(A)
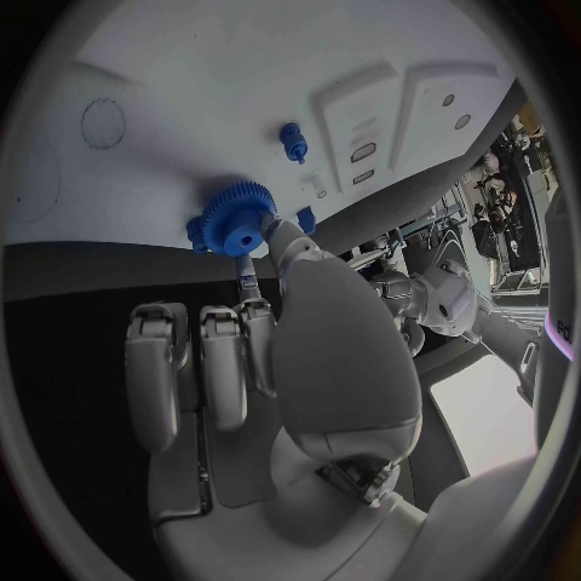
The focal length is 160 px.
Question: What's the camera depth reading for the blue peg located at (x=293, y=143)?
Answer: Roughly 3.1 inches.

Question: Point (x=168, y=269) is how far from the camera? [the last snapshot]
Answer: Roughly 7.6 inches.

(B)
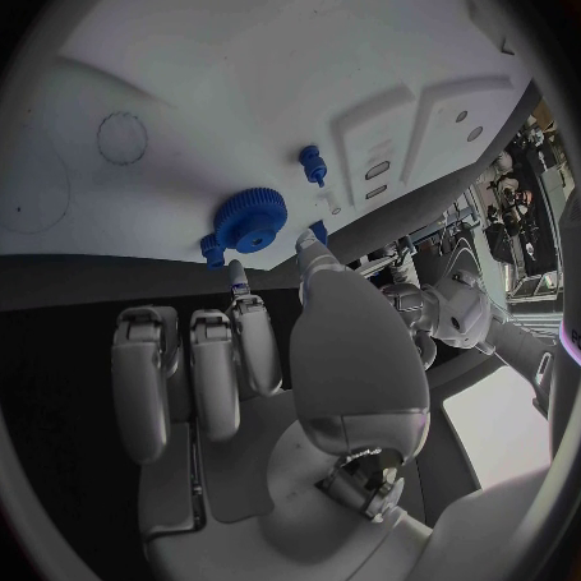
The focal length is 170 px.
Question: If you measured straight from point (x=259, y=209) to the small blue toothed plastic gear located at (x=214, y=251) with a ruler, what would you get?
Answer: Roughly 2.0 inches.

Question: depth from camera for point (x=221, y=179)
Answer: Roughly 3.5 inches.

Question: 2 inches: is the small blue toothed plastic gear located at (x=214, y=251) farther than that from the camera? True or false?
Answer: True.

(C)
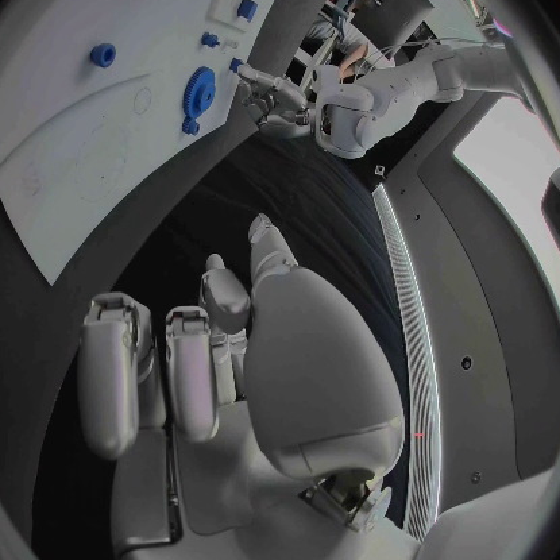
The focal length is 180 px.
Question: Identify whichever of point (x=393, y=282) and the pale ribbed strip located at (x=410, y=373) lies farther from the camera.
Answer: Point (x=393, y=282).

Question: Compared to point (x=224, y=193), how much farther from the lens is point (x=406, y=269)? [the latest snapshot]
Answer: Roughly 36.0 inches.

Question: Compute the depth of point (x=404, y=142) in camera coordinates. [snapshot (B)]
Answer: Roughly 3.8 inches.

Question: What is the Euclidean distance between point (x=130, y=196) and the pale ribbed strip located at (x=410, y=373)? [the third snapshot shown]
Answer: Roughly 66.3 inches.

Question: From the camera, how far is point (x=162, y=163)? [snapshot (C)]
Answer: Roughly 7.9 inches.

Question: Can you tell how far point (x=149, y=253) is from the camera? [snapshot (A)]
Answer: Roughly 5.6 inches.

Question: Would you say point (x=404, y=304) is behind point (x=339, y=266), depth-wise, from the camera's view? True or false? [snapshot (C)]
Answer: True.

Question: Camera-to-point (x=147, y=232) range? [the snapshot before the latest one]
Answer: Roughly 3.7 inches.

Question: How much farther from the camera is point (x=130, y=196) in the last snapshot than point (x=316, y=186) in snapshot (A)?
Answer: 1.6 inches.

